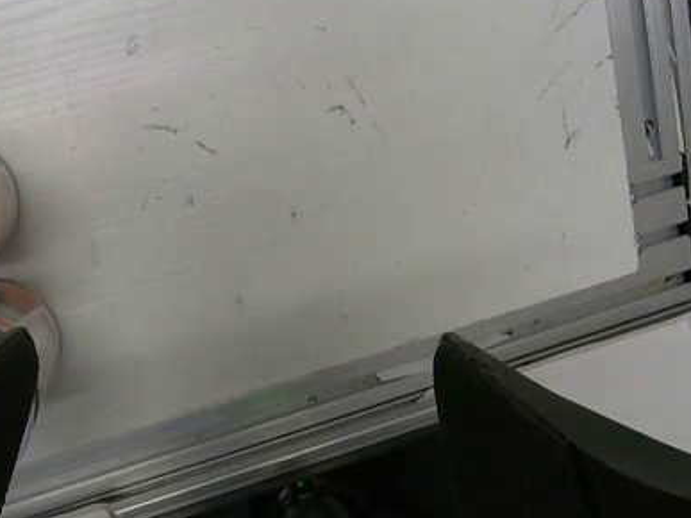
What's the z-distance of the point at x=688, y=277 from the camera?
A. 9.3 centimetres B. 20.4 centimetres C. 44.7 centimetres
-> C. 44.7 centimetres
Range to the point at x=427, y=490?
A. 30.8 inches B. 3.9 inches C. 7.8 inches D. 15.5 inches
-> D. 15.5 inches
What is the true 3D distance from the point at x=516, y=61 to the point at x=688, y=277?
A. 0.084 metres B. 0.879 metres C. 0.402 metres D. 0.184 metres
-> D. 0.184 metres
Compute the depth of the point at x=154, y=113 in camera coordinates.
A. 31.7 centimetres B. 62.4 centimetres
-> A. 31.7 centimetres
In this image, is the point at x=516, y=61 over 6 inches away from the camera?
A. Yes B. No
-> A. Yes
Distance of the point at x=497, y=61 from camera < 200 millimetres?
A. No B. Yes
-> A. No
